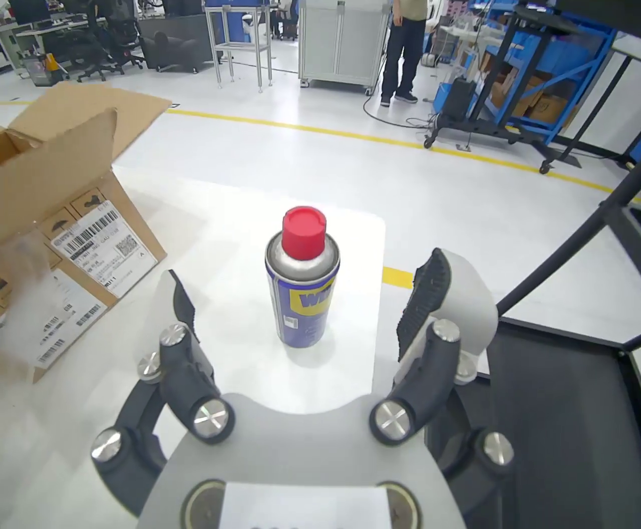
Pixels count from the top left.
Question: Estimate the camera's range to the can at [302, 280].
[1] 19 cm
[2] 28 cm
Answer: 1

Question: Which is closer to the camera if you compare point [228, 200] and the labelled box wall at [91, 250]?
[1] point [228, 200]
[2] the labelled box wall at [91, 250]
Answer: 2

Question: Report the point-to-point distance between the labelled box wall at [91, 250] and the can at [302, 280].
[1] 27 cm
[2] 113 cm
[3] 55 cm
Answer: 1

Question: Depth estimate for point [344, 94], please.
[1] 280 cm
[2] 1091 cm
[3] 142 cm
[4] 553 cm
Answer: 1

